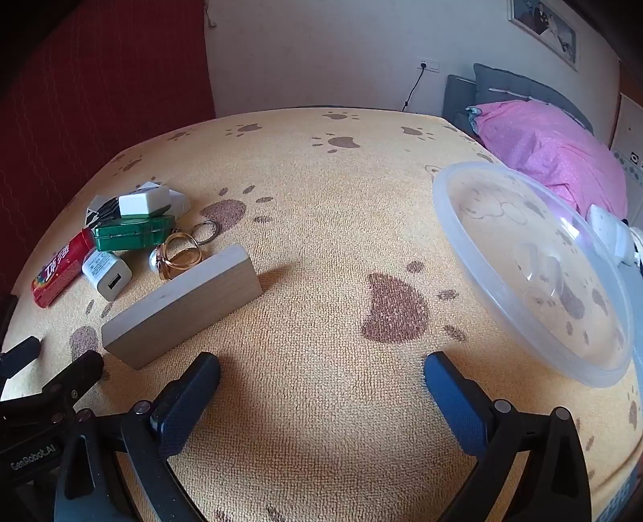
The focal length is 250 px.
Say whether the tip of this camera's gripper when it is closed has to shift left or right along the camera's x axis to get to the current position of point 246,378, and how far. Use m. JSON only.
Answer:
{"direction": "left", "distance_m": 0.036}

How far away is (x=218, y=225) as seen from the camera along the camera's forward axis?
172 mm

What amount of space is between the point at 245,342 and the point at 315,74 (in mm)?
1635

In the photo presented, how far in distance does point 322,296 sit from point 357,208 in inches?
3.35

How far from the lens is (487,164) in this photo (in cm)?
18.5

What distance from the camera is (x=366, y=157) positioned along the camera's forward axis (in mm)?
242

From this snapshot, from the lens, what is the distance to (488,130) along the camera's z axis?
970 millimetres

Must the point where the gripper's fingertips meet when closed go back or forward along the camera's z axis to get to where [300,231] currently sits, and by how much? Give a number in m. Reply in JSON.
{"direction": "forward", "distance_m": 0.037}

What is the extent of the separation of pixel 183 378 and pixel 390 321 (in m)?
0.10

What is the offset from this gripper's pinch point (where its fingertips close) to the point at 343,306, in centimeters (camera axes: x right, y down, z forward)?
(1.0, -2.5, 0.1)

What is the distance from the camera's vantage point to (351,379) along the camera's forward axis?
106 mm

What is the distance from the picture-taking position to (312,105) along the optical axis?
50.12 inches

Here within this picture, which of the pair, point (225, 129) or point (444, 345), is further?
point (225, 129)

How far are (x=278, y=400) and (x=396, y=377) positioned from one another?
0.06 meters

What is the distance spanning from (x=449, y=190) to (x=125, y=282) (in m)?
0.24

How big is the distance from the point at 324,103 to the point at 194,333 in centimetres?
163.6

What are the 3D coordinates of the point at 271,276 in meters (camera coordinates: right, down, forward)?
(-0.030, -0.004, 0.143)

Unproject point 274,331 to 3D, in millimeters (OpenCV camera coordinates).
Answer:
(-24, 24, 121)

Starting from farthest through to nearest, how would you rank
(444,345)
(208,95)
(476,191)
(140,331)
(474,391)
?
(208,95) → (476,191) → (444,345) → (140,331) → (474,391)

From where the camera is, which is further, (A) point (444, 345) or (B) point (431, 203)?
(B) point (431, 203)

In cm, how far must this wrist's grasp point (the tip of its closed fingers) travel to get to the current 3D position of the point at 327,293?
3.2

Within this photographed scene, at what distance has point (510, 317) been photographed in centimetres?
8.8

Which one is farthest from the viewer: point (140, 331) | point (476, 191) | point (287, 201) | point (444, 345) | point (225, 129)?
point (225, 129)

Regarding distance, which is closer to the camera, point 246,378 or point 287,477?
point 287,477

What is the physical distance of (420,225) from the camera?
0.17 meters

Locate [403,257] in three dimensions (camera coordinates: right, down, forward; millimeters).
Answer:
(51, -17, 152)

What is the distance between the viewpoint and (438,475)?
7.5cm
